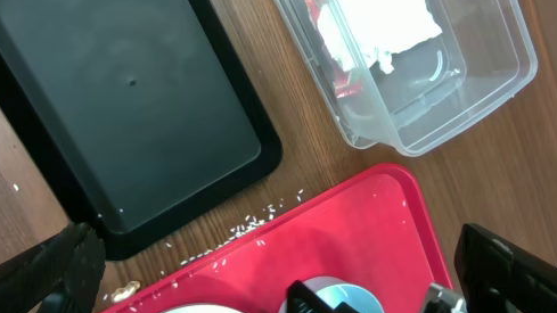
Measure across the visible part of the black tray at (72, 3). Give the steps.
Actual span ≈ 20.3 cm
Edge pixels: (10, 122), (210, 3)
Span in the image = √((210 − 10)² + (122 − 3)²) = 233 px
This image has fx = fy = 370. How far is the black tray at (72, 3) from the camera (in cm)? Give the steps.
Depth = focal length × actual span ÷ span in the image = 370 × 20.3 ÷ 233 = 32.2 cm
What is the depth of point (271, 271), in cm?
38.9
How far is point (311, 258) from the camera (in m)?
0.404
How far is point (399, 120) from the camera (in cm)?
43.6
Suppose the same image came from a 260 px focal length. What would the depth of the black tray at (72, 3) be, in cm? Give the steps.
Depth = focal length × actual span ÷ span in the image = 260 × 20.3 ÷ 233 = 22.7 cm
